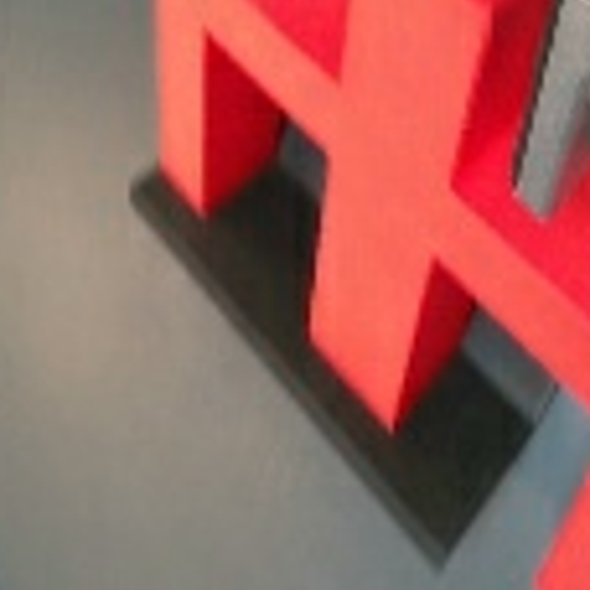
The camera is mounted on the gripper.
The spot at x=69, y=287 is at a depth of 305 mm.
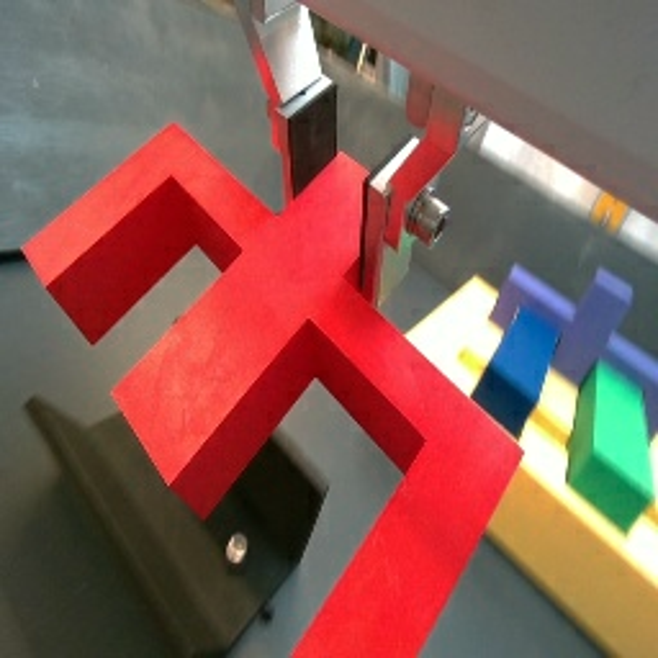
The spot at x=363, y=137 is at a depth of 618 mm.
